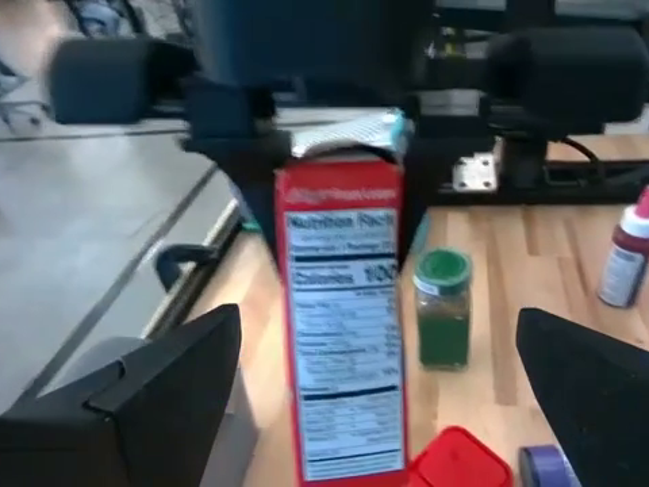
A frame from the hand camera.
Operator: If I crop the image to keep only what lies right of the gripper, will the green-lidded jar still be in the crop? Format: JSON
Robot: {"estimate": "yes"}
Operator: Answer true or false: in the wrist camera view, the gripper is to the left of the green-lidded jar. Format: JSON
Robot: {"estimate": "true"}
